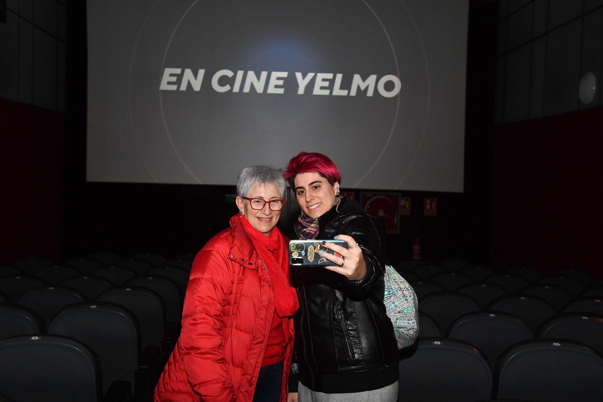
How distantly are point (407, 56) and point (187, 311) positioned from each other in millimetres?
6574

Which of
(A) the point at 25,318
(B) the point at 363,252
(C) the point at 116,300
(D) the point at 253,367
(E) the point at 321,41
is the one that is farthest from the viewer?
(E) the point at 321,41

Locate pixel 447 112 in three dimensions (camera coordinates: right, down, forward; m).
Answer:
(2.43, -1.47, 7.18)

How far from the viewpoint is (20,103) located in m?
7.66

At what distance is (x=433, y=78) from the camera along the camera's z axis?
23.4 feet

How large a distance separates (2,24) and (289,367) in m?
8.09

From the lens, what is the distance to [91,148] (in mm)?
7027

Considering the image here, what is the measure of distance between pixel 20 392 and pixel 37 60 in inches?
318

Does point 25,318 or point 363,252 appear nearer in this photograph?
point 363,252

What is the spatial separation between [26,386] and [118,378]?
0.89m

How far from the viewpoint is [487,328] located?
2.61 metres

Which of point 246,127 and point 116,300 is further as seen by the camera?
point 246,127

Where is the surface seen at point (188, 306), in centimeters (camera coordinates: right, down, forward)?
(-39, 37, 150)

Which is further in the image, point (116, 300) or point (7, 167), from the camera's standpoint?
point (7, 167)

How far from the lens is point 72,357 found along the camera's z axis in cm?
197

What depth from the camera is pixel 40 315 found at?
3254mm

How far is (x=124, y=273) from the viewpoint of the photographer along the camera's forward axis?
4738mm

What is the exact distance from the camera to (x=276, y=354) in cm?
177

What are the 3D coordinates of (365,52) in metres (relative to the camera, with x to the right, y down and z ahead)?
(1.05, -2.43, 7.07)

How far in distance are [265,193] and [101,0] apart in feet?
22.1

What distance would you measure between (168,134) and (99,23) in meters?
2.03

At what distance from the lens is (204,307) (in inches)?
59.1

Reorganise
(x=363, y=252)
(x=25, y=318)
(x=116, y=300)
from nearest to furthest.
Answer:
(x=363, y=252)
(x=25, y=318)
(x=116, y=300)
